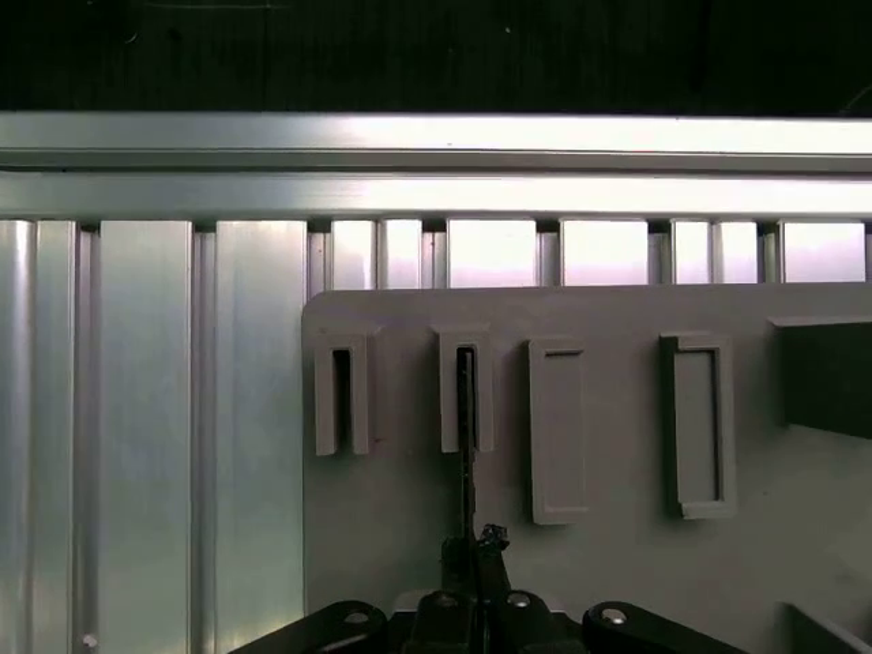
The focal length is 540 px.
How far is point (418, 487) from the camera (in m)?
0.18
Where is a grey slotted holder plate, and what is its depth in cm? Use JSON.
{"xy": [683, 530], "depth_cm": 18.1}
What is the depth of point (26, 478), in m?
0.18
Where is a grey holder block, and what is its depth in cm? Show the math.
Pixel: (698, 360)
Edges: (696, 334), (703, 518)
Apparent size = √((703 - 696)² + (518 - 334)²) = 184 px
Physical size ≈ 5.8 cm
Depth = focal length × physical size / apparent size = 540 × 5.8 / 184 = 17.0 cm
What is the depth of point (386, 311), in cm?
17.9
